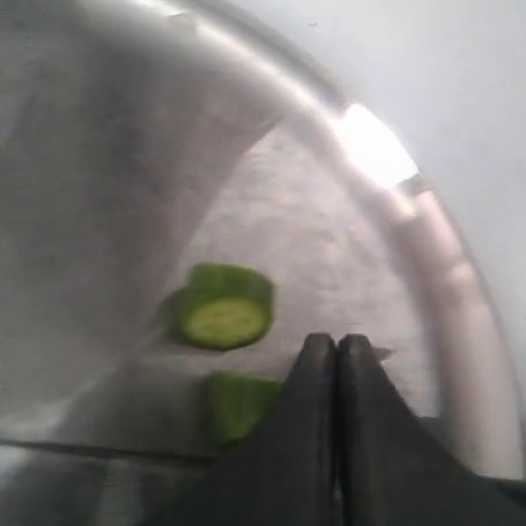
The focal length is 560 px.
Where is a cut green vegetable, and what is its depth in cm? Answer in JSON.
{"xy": [228, 297], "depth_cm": 14.9}
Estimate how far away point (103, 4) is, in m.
0.19
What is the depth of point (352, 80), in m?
0.25
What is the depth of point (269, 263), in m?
0.18
